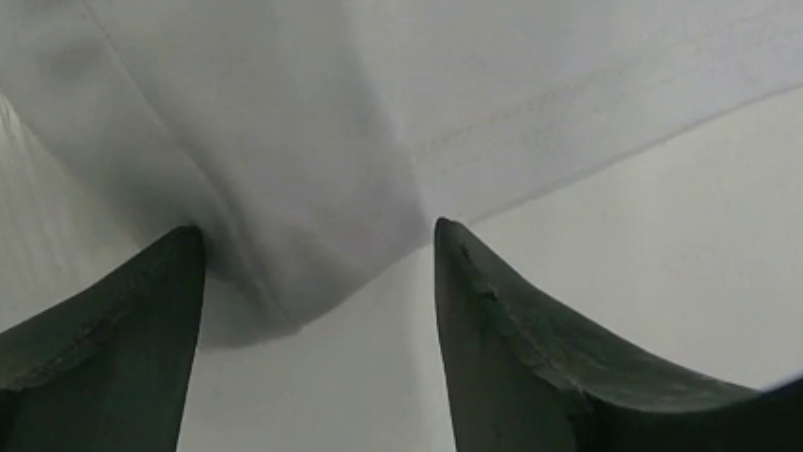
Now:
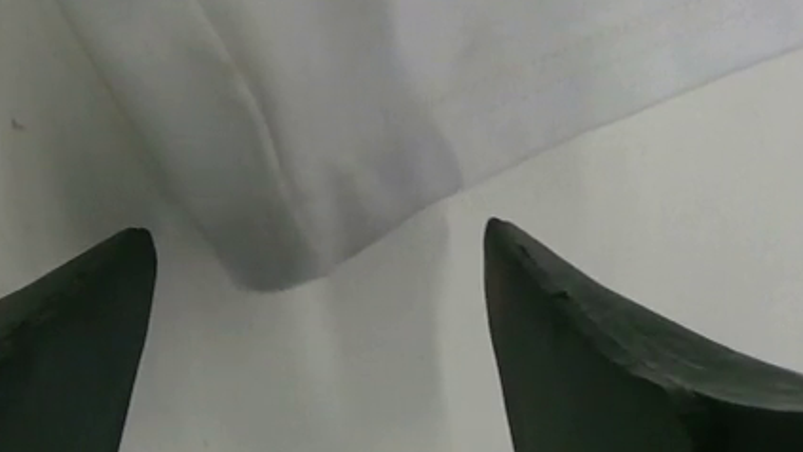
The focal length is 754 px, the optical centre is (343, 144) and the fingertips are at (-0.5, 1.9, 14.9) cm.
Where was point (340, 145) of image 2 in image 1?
[298, 209]
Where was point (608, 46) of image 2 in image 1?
[561, 106]
